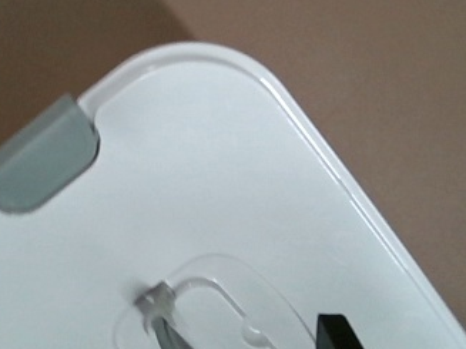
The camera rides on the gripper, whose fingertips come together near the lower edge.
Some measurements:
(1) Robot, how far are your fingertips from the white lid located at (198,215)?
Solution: 13.2 centimetres
